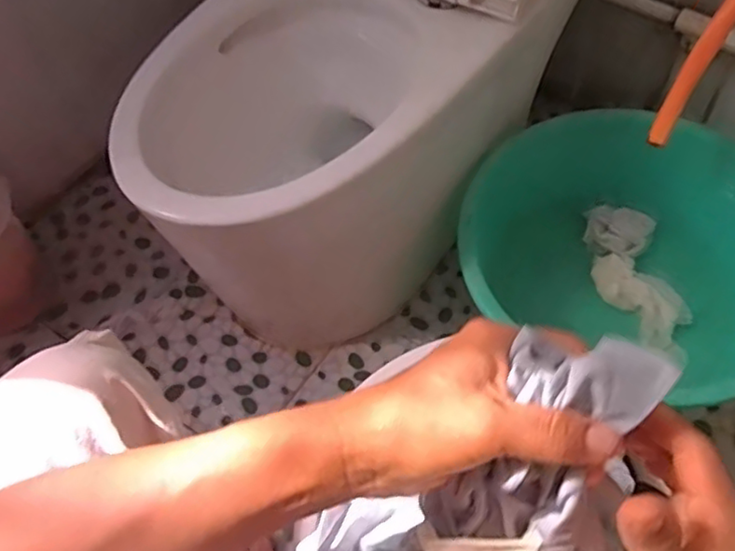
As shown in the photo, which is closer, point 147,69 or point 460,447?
point 460,447

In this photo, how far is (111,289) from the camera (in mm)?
1004

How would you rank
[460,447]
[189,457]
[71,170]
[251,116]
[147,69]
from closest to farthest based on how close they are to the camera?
[460,447] → [189,457] → [147,69] → [251,116] → [71,170]

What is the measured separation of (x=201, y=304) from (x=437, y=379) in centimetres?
75.3

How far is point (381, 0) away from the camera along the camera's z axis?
2.746ft

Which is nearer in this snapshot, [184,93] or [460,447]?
[460,447]

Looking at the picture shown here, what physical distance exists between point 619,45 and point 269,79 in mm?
555

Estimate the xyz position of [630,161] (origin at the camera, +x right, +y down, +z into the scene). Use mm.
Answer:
(398, -170, 960)

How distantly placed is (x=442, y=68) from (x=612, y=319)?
44.2cm

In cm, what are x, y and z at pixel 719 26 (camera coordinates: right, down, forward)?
(40.9, -28.8, 74.1)

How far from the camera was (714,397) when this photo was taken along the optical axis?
0.688 m

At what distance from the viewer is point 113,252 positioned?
1.036 m

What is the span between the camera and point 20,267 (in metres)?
0.937

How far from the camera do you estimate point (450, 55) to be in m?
0.751

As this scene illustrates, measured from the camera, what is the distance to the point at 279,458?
291 millimetres

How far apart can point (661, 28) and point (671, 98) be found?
0.904 feet

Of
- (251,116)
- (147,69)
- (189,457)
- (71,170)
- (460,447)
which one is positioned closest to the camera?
(460,447)

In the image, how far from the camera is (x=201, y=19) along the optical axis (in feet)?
2.625

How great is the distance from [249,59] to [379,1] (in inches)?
7.19

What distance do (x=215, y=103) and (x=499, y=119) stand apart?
1.276 ft

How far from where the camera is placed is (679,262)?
36.61 inches

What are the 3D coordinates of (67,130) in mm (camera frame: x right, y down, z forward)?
(-487, -234, 1072)

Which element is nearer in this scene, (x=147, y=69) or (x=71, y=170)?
(x=147, y=69)
